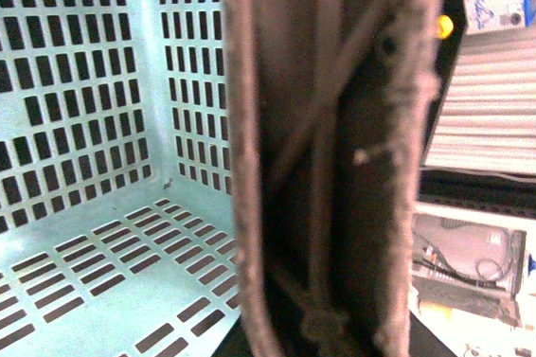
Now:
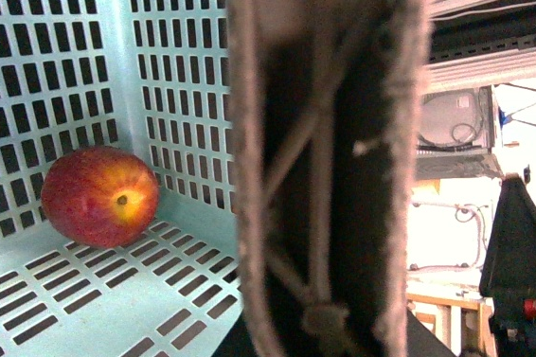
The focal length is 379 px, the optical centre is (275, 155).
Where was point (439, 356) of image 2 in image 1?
on the gripper
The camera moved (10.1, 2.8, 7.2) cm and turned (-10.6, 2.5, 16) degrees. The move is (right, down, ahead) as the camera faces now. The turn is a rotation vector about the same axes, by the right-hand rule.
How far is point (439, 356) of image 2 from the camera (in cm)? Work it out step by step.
Same point in image 1: it moves with the camera, so can't triangulate
Depth by eye ≈ 5.9 cm
